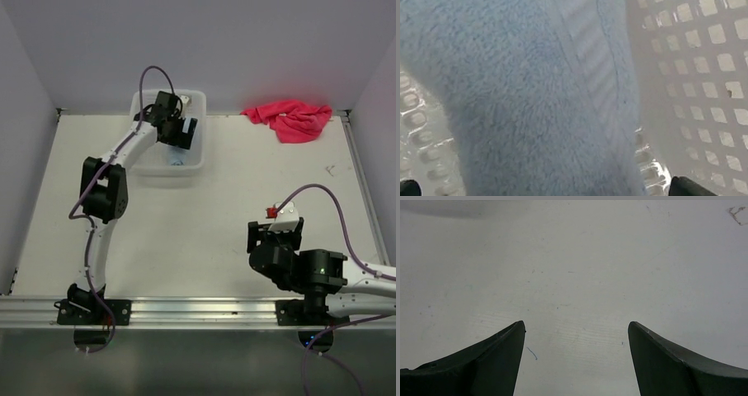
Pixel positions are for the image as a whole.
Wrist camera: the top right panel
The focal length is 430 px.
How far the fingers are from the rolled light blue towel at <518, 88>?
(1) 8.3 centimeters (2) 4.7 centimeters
(2) 4.7 centimeters
